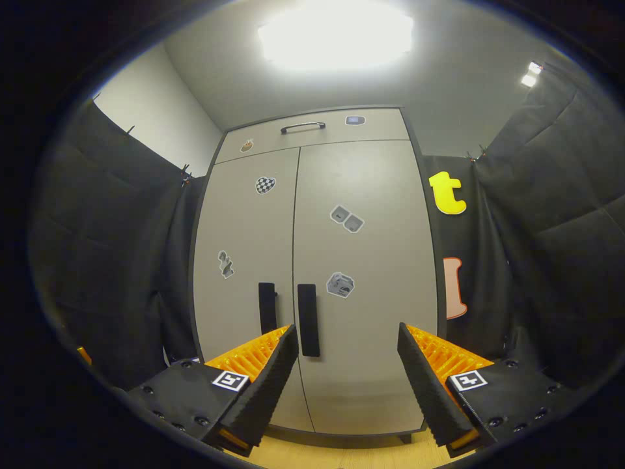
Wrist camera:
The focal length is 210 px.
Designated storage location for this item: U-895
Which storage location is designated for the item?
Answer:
The designated storage location is U-895.
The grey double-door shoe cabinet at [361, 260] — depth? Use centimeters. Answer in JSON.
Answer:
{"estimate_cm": 34}
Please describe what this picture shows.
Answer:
The picture shows a wide-angle view of a closed, pale grey two-door cabinet decorated with stickers, flanked by dark hangings under a bright ceiling light, with the two open gripper jaws in the foreground.
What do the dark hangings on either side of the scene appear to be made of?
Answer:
They appear to be made of black fabric.
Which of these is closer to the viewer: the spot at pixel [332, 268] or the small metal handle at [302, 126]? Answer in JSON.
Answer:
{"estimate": "spot at pixel [332, 268]"}
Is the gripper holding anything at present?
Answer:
No, the gripper is open and there is nothing between its jaws.
